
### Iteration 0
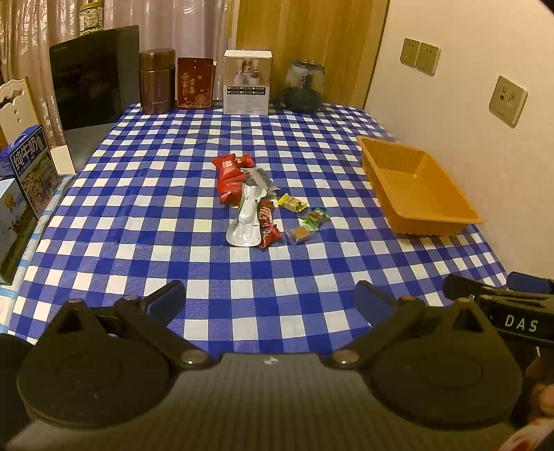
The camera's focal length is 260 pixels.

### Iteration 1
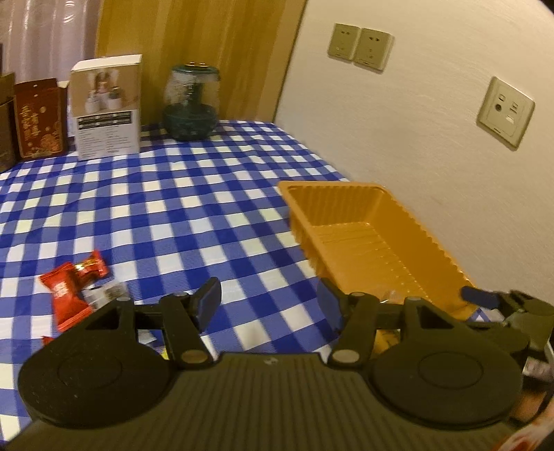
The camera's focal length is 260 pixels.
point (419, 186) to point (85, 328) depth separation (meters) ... 0.354
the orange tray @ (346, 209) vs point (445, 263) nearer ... point (445, 263)
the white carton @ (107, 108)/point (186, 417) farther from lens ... white carton @ (107, 108)
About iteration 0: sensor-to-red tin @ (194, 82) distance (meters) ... 0.664
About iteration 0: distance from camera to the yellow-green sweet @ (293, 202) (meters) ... 0.433
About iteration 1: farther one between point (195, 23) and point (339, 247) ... point (195, 23)
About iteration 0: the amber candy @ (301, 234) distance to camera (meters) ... 0.380
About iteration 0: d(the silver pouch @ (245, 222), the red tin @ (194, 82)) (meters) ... 0.531
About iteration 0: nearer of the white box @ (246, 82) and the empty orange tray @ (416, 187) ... empty orange tray
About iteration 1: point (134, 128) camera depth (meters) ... 0.422
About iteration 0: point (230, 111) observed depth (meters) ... 0.715
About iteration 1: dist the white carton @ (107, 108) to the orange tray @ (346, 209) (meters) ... 0.459
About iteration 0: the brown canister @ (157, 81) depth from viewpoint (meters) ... 0.624
